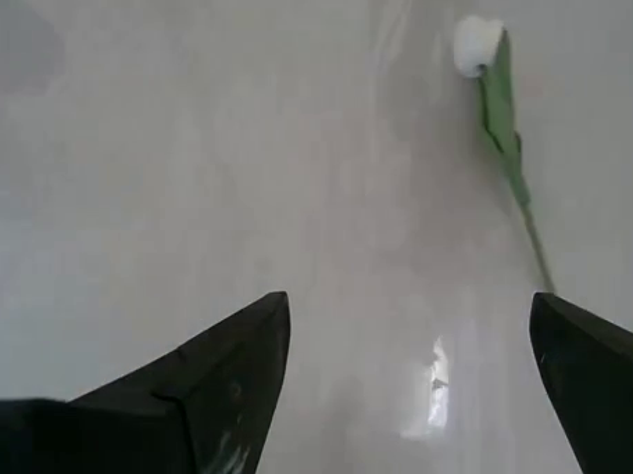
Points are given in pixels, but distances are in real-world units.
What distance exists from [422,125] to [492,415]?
0.173m

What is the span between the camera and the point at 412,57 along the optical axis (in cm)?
29.9

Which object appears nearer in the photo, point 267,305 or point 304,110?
point 267,305

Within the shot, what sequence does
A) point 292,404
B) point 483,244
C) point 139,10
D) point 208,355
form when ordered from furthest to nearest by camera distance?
point 139,10, point 483,244, point 292,404, point 208,355

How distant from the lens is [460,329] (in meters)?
0.227

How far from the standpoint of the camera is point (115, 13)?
307 mm

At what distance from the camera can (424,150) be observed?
10.63 inches

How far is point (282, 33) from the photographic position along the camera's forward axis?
30.4cm

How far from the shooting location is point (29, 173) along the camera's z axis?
0.259 meters

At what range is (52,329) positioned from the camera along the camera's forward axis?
225 millimetres

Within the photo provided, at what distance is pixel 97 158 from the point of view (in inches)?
10.37

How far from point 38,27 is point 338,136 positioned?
200 millimetres

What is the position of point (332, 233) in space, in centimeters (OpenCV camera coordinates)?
(1.0, -0.2, 24.7)

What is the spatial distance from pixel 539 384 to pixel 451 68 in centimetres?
20.8

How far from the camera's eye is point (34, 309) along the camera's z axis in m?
0.229

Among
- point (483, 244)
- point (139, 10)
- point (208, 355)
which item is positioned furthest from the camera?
point (139, 10)

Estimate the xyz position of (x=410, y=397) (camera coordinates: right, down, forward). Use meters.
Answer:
(0.046, 0.078, 0.213)

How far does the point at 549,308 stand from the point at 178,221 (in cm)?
20.1

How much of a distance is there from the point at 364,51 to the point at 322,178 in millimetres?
103

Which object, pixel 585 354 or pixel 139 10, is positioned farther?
pixel 139 10

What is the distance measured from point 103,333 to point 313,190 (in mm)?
127

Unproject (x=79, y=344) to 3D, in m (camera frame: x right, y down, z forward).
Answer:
(-0.109, 0.050, 0.223)

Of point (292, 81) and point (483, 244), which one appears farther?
point (292, 81)
